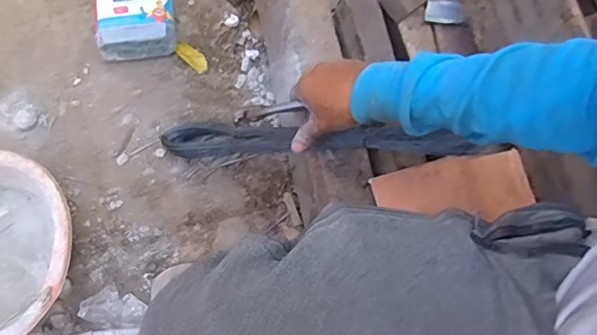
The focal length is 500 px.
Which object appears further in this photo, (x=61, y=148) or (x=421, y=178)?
(x=61, y=148)

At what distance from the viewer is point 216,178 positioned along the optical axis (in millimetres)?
781

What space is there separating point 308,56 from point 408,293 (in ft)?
1.467

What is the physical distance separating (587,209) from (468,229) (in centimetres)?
32.5

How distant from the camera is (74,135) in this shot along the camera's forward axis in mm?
762

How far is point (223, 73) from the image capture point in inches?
32.89

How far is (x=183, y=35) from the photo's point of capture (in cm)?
84.1

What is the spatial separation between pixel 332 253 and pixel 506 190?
40.4 cm

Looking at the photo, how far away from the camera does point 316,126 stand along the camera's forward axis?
1.928 ft

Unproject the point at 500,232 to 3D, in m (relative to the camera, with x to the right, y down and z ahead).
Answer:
(0.161, 0.056, 0.443)

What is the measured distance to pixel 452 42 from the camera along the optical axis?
810 millimetres

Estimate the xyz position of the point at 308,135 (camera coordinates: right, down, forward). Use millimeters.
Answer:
(8, -36, 607)

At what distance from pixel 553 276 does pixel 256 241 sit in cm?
24.3

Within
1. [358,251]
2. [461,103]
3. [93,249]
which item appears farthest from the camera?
[93,249]

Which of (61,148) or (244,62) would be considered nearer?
(61,148)

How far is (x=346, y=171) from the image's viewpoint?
678 mm

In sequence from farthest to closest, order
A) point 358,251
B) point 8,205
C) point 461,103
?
point 8,205, point 461,103, point 358,251

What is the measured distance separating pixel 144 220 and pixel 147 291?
0.112m

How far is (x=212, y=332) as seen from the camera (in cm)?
26.6

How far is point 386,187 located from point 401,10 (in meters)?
0.296

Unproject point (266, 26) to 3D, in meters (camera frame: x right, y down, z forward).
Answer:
(-0.056, -0.225, 0.823)

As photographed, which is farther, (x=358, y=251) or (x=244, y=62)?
(x=244, y=62)

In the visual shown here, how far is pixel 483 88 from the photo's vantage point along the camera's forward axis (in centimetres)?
46.7
